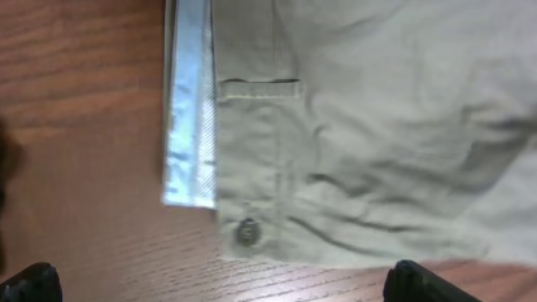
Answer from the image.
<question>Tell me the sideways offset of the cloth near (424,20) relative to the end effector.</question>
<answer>right by 124 mm</answer>
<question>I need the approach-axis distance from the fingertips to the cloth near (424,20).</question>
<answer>194 mm</answer>
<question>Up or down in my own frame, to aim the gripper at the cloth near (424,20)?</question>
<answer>up</answer>
